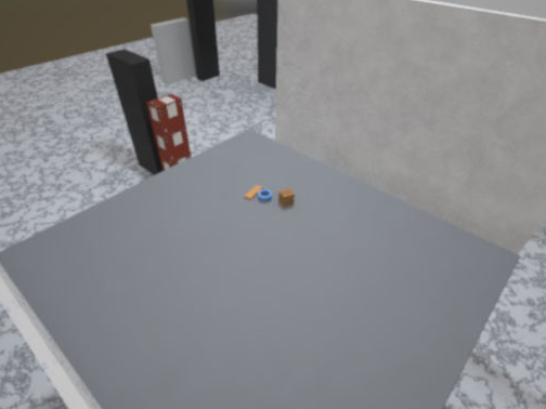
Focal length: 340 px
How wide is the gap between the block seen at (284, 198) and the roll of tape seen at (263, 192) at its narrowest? 26 mm
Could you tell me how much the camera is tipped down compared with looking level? 40 degrees
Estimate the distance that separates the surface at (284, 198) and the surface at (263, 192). 98 mm
